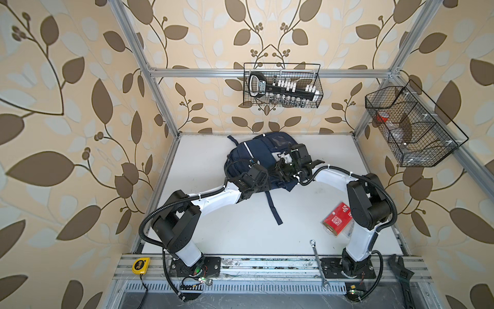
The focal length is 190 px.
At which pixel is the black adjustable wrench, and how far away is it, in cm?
(403, 275), 72.5 cm
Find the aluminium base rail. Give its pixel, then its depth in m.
(239, 274), 0.740 m
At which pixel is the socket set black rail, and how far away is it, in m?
(257, 86), 0.881 m
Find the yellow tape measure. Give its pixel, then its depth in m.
(140, 266), 0.739 m
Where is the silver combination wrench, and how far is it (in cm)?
(326, 285), 71.0 cm
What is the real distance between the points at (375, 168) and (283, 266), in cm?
75.5
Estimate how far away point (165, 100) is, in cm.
109.0
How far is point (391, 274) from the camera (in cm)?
74.5
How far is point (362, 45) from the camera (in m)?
0.851
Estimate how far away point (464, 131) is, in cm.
59.8
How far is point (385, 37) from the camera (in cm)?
82.8
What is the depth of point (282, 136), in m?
1.138
